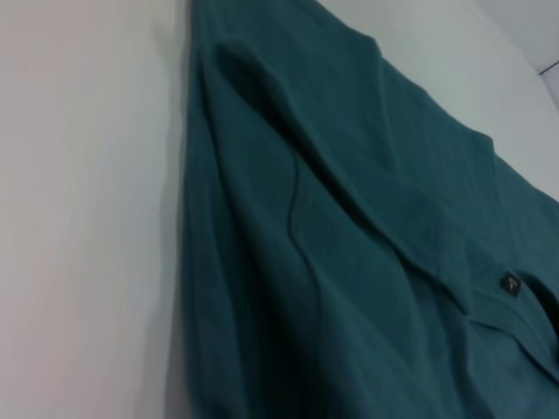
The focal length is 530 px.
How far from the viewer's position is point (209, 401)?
0.600ft

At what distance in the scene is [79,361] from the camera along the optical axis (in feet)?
0.537

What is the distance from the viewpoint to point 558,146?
87.1 centimetres

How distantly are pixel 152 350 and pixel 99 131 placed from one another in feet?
0.290

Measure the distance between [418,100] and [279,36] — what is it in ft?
0.609

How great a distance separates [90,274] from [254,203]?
87 mm

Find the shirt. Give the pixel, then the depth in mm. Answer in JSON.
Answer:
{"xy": [349, 263], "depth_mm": 275}

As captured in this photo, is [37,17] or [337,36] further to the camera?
[337,36]

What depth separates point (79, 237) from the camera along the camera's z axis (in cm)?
18.3

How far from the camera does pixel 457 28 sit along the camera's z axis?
76.2 cm

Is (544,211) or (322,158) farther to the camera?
(544,211)

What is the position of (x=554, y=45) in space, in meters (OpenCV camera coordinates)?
(0.547, -0.327, 1.048)

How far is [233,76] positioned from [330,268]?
0.384 ft

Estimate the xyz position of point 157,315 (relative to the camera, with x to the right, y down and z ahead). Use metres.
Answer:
(-0.041, 0.037, 0.190)

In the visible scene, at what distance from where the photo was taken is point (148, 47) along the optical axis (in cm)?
25.7

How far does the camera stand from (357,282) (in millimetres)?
272

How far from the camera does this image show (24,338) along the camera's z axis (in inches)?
6.12
